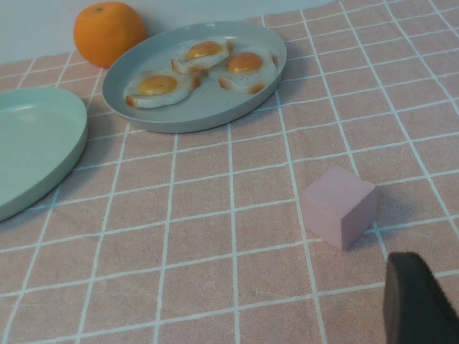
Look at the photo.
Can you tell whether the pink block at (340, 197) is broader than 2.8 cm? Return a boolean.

true

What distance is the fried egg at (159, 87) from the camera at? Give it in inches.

18 in

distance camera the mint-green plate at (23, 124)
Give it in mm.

442 mm

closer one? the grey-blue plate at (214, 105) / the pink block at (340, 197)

the pink block

